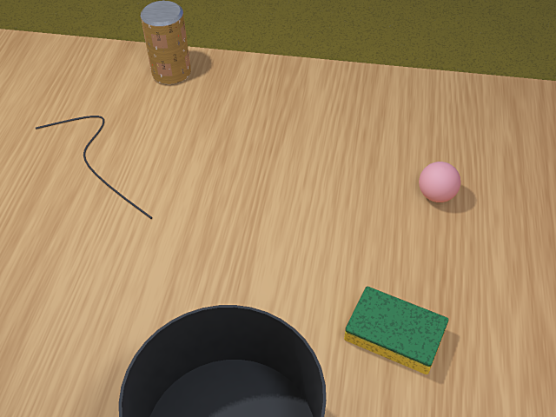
(1) Give the 3D distance separating the can at (166, 42) and the ball at (440, 182).
Solution: about 0.47 m
(2) Please estimate how far point (135, 76) lies from the sponge at (396, 329).
Solution: about 0.63 m
(3) dist point (298, 115) to point (300, 389)?
Solution: about 0.47 m
(4) Can you tell how much farther the camera is from the ball at (440, 182) than from point (300, 389)?
Solution: about 0.15 m
(5) Tell me the distance between the camera and point (298, 115).
Solution: about 1.08 m
